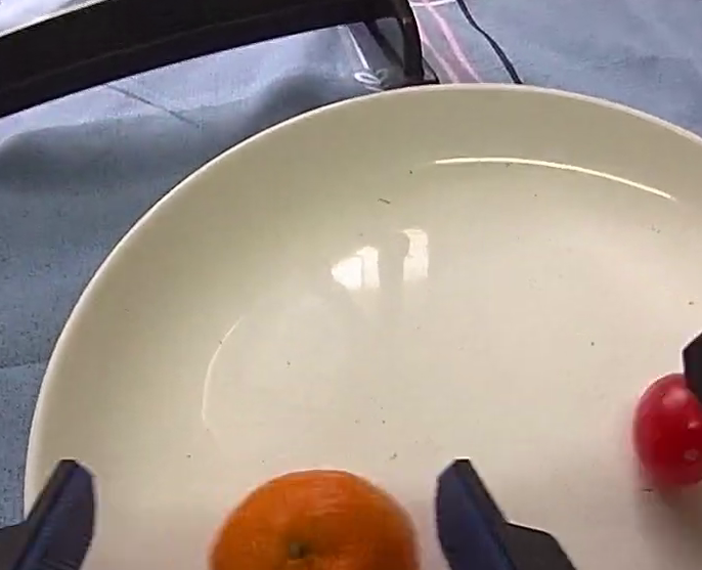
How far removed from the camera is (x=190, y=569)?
5.69 inches

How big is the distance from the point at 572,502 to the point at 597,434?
2.2cm

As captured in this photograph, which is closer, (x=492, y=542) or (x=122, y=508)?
(x=492, y=542)

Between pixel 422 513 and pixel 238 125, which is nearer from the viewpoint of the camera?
pixel 422 513

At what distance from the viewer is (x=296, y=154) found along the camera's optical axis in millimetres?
218

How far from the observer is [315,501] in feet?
0.401

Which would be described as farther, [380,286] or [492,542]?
[380,286]

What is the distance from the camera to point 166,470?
0.162m

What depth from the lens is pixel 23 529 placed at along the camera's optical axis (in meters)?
0.081

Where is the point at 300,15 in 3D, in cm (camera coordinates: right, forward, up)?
(-2.1, 27.9, 12.8)

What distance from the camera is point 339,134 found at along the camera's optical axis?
0.731 feet

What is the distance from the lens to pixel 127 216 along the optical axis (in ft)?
0.822

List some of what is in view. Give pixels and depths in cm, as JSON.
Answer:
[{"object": "white plate", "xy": [478, 215], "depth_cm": 21.9}, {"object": "tomato", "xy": [677, 430], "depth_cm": 13.5}, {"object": "orange mandarin", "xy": [316, 568], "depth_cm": 11.3}, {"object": "black stand", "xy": [28, 72], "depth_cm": 26.4}]

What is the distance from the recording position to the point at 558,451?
16.4 centimetres

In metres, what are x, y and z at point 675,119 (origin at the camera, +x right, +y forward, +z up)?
(0.156, 0.265, 0.079)

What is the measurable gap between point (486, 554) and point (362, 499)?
0.140ft

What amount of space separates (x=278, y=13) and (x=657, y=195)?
7.29 inches
